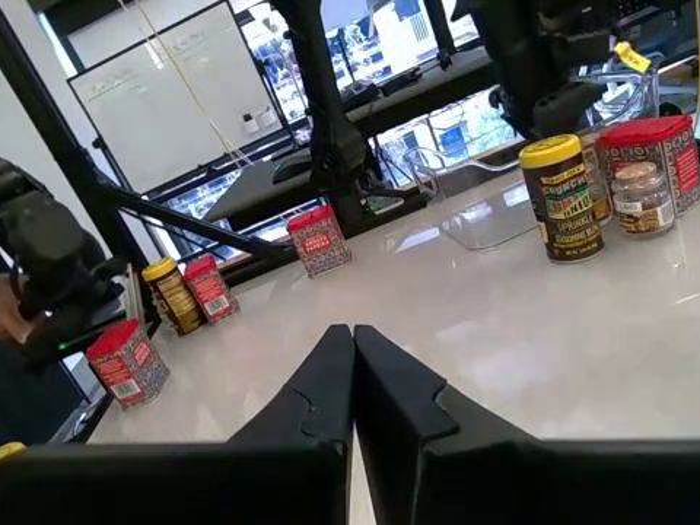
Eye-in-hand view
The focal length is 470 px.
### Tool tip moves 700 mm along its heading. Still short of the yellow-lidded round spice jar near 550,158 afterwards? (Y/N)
N

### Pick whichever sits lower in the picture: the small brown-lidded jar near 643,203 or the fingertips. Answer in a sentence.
In the picture, the fingertips appear lower than the small brown-lidded jar near 643,203.

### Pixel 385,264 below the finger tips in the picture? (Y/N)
N.

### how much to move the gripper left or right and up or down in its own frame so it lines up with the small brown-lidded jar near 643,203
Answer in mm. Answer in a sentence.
Move the gripper 274 mm to the right and 37 mm down.

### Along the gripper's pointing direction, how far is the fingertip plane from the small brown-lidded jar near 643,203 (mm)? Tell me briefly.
Roughly 301 mm.

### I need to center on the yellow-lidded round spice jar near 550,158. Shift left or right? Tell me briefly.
Right for the yellow-lidded round spice jar near 550,158.

